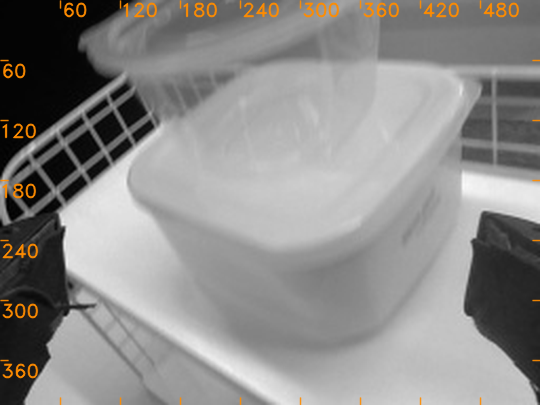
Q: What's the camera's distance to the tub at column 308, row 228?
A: The depth is 15.1 cm.
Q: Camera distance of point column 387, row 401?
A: Around 16.0 cm.
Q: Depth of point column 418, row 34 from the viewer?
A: Looks like 173.7 cm.
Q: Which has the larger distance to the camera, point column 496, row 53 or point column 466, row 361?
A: The more distant is point column 496, row 53.
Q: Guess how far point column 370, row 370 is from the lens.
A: Approximately 17.1 cm.
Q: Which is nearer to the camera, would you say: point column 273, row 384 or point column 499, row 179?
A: Point column 273, row 384, I think.
